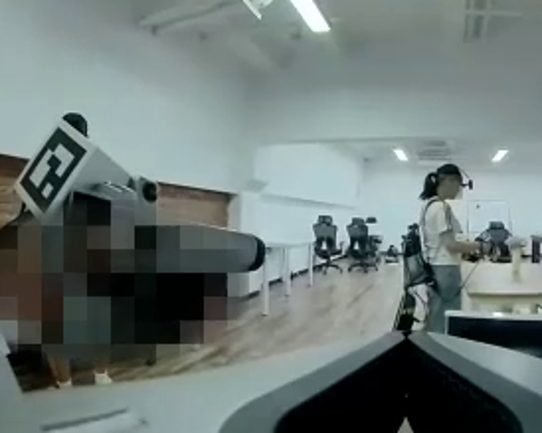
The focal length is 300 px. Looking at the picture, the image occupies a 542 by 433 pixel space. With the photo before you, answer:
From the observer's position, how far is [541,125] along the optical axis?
2.143 m

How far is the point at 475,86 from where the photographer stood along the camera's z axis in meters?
2.539

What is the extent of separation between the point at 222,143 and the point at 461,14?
3.182 meters

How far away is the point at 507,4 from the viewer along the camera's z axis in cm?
189.3

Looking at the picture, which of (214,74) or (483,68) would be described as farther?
(214,74)

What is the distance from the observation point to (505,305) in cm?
129.6

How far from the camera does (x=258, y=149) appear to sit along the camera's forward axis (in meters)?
4.306

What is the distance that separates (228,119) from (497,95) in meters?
3.302

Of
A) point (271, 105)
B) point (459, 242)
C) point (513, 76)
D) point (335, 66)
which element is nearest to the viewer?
point (459, 242)

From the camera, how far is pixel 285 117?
3.971 meters

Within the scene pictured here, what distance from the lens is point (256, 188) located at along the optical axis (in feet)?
14.400

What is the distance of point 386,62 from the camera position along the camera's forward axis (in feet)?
10.266

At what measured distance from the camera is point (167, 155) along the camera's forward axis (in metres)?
3.341

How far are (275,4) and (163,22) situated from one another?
108.6cm

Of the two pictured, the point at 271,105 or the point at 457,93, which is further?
the point at 271,105

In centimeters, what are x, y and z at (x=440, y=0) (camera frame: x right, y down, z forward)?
(147.2, -221.1, 222.9)

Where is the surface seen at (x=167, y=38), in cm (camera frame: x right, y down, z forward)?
(-119.1, -175.0, 301.9)

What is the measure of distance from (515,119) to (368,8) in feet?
6.681

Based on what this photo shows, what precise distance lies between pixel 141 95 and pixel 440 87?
311.4cm

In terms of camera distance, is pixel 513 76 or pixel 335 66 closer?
pixel 513 76

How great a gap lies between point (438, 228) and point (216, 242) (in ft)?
6.066

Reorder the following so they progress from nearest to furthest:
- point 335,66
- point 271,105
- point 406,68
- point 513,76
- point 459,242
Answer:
point 459,242
point 513,76
point 406,68
point 335,66
point 271,105

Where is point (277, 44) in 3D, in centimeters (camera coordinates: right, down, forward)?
(-5.0, -215.1, 362.1)
